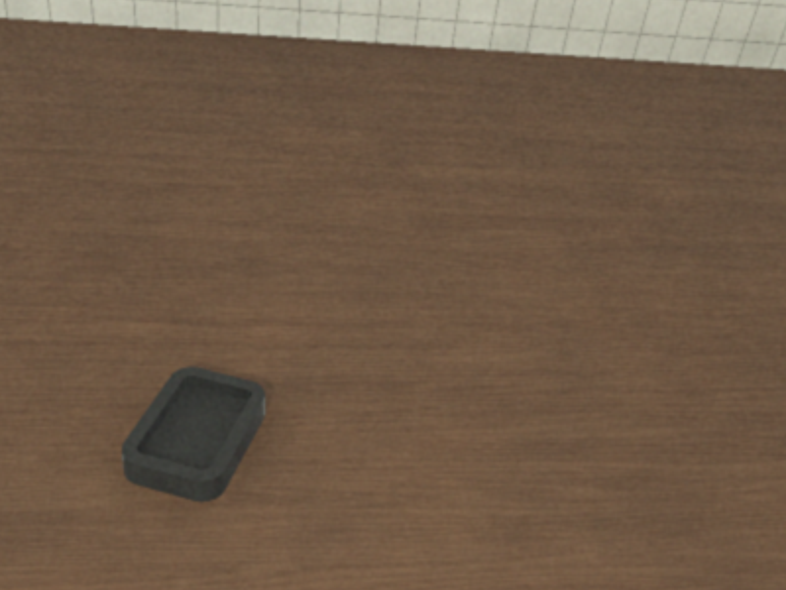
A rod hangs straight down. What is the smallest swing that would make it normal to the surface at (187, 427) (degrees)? 0
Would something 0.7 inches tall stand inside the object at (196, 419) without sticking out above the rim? nope
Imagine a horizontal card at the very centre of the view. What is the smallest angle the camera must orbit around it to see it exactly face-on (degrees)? 54
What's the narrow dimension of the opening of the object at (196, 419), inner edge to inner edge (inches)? 1.5
